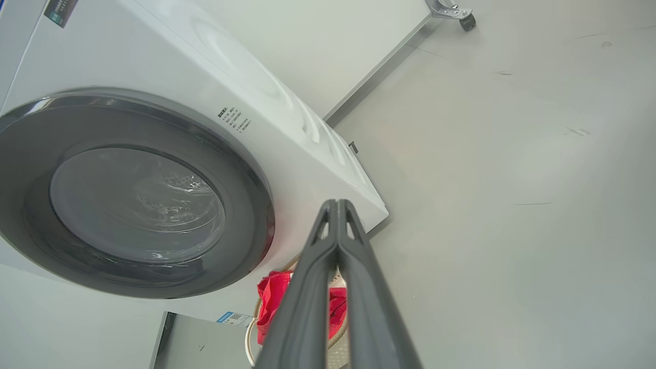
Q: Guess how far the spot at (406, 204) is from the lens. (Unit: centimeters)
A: 62.0
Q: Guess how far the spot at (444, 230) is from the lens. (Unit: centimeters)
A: 51.4
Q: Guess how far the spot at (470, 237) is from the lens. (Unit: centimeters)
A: 46.9
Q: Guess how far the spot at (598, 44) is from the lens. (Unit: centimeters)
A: 45.4
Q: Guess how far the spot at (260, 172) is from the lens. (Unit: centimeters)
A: 44.3
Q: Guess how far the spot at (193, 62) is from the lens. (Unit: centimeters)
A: 35.1
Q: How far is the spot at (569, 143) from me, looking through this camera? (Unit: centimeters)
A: 41.9
